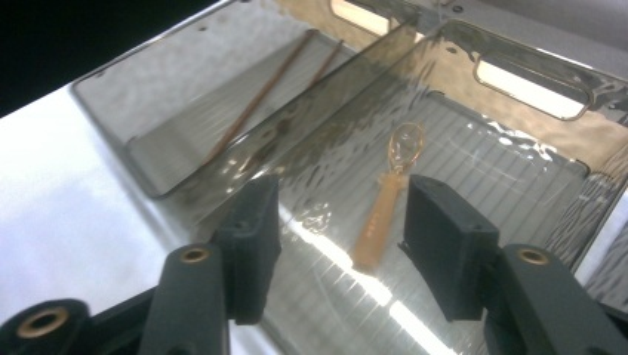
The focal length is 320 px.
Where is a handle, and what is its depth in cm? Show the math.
Location: (372, 240)
Endpoints: (361, 269), (396, 175)
Apparent size = √((396 − 361)² + (269 − 175)²) = 100 px
Physical size ≈ 8.0 cm
Depth = focal length × physical size ÷ apparent size = 320 × 8.0 ÷ 100 = 25.6 cm
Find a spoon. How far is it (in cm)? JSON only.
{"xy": [405, 144], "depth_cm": 28.4}
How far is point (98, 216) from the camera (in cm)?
27.6
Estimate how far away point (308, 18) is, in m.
0.382
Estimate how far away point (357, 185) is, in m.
0.267
